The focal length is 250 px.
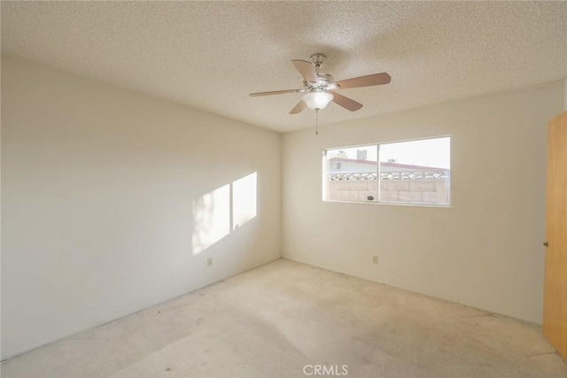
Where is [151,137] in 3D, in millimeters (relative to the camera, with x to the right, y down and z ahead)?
(-1548, -600, 2865)

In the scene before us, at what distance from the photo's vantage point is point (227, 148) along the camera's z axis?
3744mm

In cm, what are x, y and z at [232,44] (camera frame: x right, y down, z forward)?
(-37, -106, 180)

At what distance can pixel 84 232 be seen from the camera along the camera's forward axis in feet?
7.81

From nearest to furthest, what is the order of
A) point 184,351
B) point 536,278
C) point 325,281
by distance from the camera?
point 184,351
point 536,278
point 325,281

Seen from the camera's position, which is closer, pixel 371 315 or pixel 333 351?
pixel 333 351

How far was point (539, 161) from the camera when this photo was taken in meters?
2.50

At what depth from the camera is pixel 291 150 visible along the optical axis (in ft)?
15.1

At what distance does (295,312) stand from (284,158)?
2.81m

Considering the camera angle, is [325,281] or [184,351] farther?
[325,281]

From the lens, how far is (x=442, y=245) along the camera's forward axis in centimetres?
306

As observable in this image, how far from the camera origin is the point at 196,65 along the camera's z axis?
2.11m

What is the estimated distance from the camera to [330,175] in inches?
167

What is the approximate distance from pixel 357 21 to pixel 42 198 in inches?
114

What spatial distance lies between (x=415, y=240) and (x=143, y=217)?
341 cm

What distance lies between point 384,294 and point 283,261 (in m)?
1.91

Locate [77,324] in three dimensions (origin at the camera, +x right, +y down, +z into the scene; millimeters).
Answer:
(-1959, 1289, 2332)

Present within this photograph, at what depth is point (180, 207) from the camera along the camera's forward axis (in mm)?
3154

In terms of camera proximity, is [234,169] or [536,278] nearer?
[536,278]

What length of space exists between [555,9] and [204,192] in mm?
3527

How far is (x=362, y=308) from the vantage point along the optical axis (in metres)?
2.83

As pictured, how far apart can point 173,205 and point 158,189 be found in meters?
0.28

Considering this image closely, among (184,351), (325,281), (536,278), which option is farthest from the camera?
(325,281)
